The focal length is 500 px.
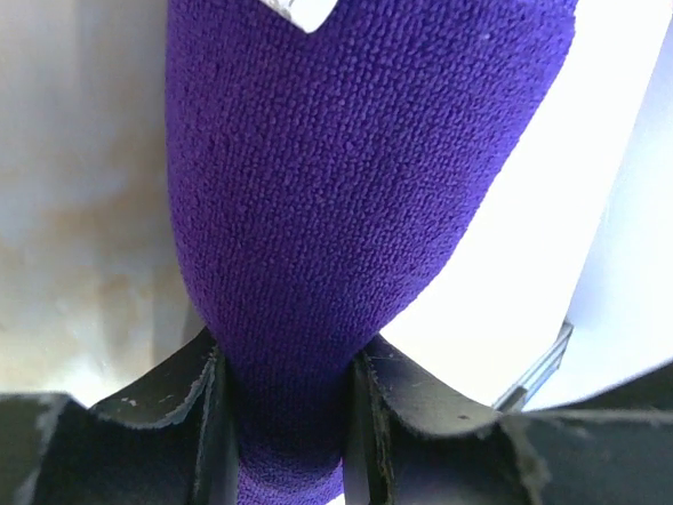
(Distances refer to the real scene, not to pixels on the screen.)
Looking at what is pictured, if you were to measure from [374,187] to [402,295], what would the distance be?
28 millimetres

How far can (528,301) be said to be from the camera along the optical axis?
498 millimetres

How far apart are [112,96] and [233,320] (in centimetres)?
6.1

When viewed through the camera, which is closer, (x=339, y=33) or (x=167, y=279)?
(x=339, y=33)

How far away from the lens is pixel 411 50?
2.71 inches

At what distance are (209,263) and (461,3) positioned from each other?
0.061 m

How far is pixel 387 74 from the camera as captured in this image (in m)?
0.070

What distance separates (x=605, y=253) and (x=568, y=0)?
2.494ft

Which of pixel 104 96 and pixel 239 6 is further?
pixel 104 96

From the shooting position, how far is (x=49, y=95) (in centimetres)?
10.0

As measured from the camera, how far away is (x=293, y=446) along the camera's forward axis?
0.114 meters

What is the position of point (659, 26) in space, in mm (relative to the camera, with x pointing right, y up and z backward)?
(336, 236, -540)

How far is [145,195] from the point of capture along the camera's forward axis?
12.7 cm

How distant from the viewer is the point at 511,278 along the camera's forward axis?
1.394 ft

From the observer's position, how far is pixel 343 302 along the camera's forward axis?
0.307 feet

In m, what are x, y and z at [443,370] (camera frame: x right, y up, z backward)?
(0.077, -0.086, -0.370)

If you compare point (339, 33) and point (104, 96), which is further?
point (104, 96)

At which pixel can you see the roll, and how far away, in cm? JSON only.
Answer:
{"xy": [347, 178], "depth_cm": 7.8}
